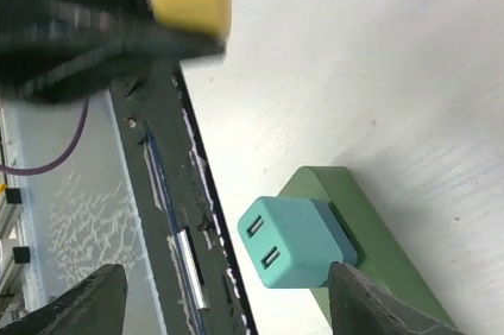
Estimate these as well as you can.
the green plastic power strip located at (326,183) horizontal side vs hand: right
the plug located at (294,236) lateral displacement from the fingertips (centimeters; use signs: + is left): -3
the plug located at (294,236) forward separation from fingertips along the gripper's axis (centimeters): 6
end effector to the green plastic power strip located at (326,183) axial (centimeters): 10
